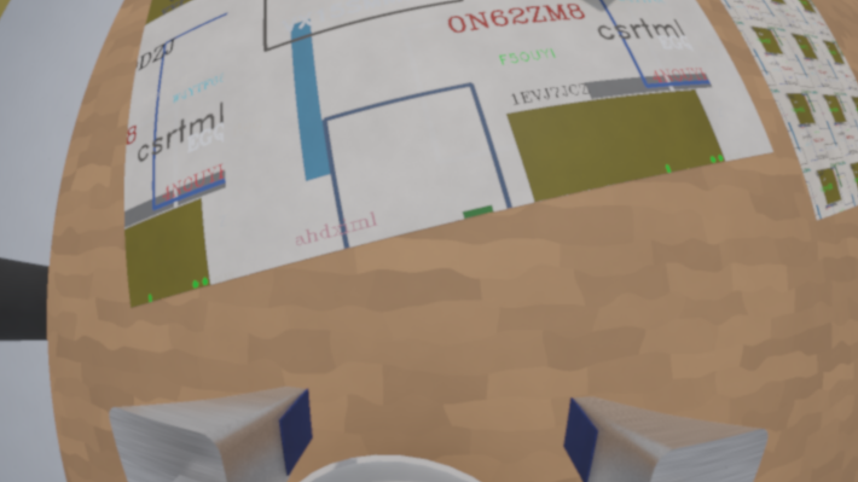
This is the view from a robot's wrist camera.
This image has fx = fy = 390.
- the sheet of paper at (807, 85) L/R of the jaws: right
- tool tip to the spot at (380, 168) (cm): 15.1
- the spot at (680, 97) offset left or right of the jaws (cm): 16.7 to the right
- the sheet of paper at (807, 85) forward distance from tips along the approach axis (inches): 5.2
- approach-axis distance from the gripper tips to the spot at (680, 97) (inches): 4.9
